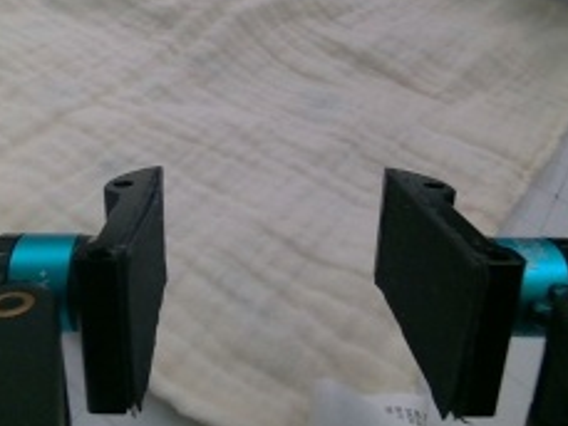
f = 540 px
Does the spot at pixel x=1, y=97 lie beyond 0.076 m of the camera? Answer yes or no.
yes
Please determine whether the spot at pixel x=231, y=43 is closer to the camera than the spot at pixel x=26, y=286. Answer yes or no.
no
Looking at this photo, would you say the spot at pixel x=159, y=35 is nearer to the camera than the spot at pixel x=527, y=370? Answer yes or no.
no
